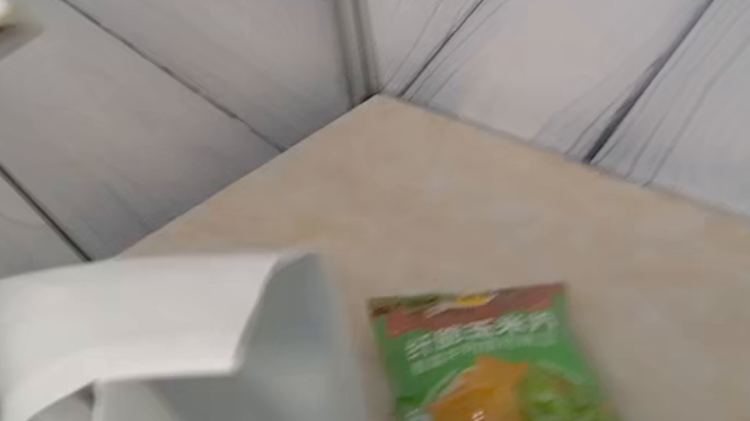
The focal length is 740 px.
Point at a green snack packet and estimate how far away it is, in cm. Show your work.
Position in the image: (483, 357)
Endpoints: (392, 386), (581, 354)
Size in the image = sqrt((581 - 392)**2 + (386 - 354)**2) = 192 px
Physical size ~ 10.4 cm
Distance from the camera = focal length * physical size / size in the image = 740 * 10.4 / 192 = 40.1 cm
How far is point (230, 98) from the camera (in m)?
0.738
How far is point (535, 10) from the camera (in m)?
0.624
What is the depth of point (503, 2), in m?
0.652
